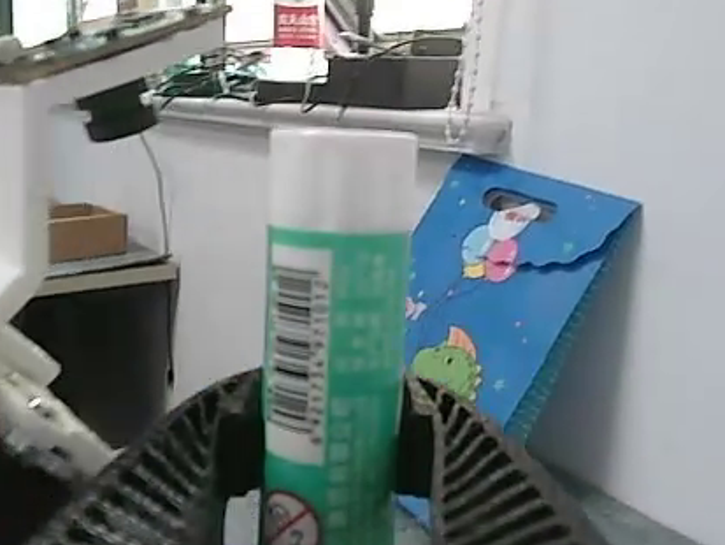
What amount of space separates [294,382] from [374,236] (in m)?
0.02

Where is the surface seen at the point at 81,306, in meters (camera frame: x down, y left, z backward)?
(0.053, 0.444, -1.268)

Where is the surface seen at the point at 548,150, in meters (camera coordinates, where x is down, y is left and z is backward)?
(-0.098, -0.150, -0.629)

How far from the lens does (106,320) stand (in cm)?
129.8

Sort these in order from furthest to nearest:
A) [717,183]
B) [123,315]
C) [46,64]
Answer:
[123,315], [717,183], [46,64]

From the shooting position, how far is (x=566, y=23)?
1.996 ft

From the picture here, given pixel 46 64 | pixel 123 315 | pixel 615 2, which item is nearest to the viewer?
pixel 46 64

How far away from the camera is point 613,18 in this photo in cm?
57.3

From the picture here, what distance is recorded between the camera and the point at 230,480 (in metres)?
0.11

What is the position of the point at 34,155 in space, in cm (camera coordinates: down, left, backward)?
(-2.0, 5.5, -13.4)

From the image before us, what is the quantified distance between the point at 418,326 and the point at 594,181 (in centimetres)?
17.6

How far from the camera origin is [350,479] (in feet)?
0.37

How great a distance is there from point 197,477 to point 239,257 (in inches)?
38.45

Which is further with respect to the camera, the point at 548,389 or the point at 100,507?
the point at 548,389

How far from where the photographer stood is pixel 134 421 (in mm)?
1374

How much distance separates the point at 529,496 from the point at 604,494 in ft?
1.79

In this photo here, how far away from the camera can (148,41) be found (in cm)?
13.7

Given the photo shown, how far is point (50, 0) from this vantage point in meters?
2.32

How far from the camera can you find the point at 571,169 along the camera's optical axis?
2.006ft

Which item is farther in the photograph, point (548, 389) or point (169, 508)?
point (548, 389)

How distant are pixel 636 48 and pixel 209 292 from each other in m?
0.75

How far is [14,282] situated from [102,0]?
2210mm

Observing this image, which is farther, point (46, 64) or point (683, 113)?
point (683, 113)
